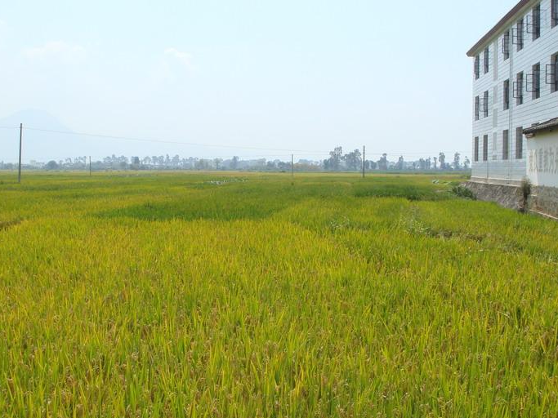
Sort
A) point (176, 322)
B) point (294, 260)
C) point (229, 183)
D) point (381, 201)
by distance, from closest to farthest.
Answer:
point (176, 322), point (294, 260), point (381, 201), point (229, 183)

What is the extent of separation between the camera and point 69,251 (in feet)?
22.2

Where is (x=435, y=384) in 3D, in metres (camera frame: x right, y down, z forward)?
(0.76, 0.86, 2.68)

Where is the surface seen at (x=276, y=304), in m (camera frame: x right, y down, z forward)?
(-0.02, 0.73, 4.14)

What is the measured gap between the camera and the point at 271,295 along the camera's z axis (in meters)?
4.45

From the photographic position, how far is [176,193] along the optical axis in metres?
22.0

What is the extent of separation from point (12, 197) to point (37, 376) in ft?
55.7

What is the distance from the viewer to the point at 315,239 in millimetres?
7775

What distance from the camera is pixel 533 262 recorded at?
6076 mm

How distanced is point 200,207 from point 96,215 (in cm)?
262

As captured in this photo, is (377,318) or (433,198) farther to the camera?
(433,198)

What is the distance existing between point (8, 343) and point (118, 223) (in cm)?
704

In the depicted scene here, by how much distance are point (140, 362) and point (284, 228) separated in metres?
6.31

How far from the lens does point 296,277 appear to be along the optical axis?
5.17m

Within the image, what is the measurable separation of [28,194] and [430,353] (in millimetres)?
19089

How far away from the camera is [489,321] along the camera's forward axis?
12.9 ft

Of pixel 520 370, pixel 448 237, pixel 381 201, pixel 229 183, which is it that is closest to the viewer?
pixel 520 370

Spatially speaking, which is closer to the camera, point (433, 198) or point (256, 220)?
point (256, 220)

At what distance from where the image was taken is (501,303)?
170 inches

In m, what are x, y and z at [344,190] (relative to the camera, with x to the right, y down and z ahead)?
(2.75, -0.77, 23.20)

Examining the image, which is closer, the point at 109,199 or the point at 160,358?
the point at 160,358

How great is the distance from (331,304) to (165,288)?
1456 millimetres

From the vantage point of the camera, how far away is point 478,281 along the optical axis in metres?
5.00
